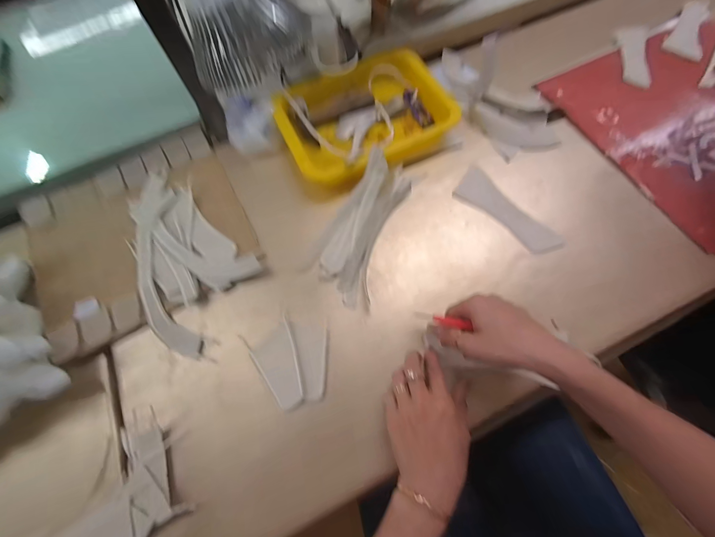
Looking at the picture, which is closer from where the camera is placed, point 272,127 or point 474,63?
point 272,127

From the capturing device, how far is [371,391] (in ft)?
1.171

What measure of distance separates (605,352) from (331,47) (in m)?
0.562

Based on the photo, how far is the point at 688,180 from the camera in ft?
1.407

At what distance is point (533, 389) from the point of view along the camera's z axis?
33.7cm

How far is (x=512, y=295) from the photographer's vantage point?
14.93 inches

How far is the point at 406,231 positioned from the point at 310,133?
8.50 inches

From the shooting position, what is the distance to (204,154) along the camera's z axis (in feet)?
1.606

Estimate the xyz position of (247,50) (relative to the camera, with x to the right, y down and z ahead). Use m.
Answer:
(-0.080, -0.158, 0.224)

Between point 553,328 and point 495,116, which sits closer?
point 553,328

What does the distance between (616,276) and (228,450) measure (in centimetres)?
50.4

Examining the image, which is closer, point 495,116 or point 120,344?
point 120,344

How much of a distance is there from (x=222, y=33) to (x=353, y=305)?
0.291m

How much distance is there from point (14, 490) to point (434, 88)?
2.338ft

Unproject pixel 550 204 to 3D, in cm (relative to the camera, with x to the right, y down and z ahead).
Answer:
(27.0, -8.9, 43.0)

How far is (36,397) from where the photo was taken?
34.2 cm

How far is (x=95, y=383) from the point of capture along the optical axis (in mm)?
374

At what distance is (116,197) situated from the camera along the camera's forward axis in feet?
1.523

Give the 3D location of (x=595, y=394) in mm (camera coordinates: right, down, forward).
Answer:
(200, 106, 258)

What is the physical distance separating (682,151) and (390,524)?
61.8 cm

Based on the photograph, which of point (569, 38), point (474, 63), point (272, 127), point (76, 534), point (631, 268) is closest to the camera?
point (76, 534)

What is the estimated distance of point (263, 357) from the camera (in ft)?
1.225

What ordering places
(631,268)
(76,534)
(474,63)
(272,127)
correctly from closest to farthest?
(76,534), (631,268), (272,127), (474,63)
